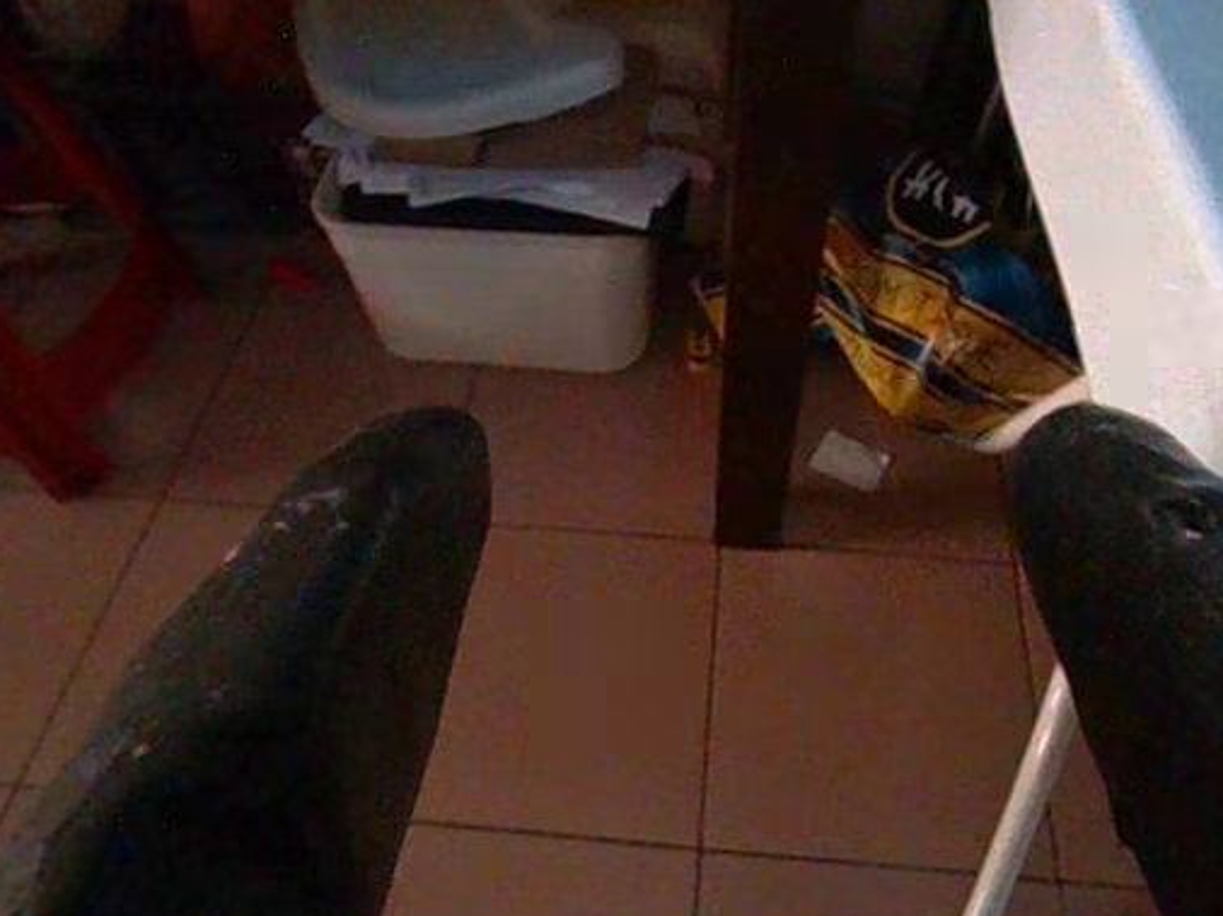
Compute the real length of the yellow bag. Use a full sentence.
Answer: The longest measurement of the yellow bag is around 241 mm.
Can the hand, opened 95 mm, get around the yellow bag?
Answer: no
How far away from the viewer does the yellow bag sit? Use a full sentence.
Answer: From the lens, the yellow bag is about 830 mm away.
